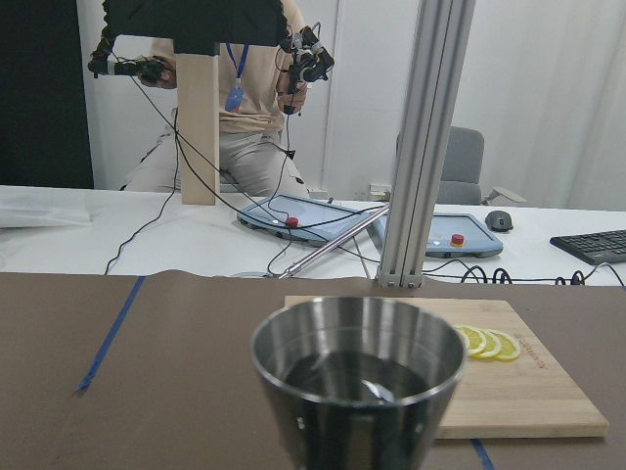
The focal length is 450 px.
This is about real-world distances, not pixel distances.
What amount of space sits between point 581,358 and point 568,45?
95.37 inches

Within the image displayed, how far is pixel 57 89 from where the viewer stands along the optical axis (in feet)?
7.186

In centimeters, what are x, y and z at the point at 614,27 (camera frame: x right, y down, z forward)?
(146.3, -101.9, 219.2)

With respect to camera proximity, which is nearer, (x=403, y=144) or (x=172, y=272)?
(x=403, y=144)

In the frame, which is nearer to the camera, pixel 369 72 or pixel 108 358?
pixel 108 358

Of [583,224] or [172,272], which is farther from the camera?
[583,224]

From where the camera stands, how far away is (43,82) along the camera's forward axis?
2.171m

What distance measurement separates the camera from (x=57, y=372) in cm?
49.2

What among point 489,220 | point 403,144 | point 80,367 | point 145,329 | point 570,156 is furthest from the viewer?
point 570,156

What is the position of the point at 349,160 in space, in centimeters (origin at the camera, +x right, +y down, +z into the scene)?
(21.0, -45.1, 264.6)

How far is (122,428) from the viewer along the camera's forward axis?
1.414 ft

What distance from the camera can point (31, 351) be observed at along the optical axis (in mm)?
521

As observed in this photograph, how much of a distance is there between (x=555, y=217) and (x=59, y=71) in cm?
222.6

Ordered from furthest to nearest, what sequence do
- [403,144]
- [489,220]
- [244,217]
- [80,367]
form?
[489,220]
[244,217]
[403,144]
[80,367]

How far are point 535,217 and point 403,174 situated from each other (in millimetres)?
931

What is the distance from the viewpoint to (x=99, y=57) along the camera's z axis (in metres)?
1.323

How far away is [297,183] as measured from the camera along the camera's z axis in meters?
1.523

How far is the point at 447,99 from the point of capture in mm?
600

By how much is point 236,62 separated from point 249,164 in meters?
0.352

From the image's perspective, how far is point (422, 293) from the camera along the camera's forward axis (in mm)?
694

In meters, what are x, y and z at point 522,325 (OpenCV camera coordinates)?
(0.283, 0.119, 0.614)

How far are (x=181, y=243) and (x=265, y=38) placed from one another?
1.785 feet

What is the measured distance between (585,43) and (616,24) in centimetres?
17.5
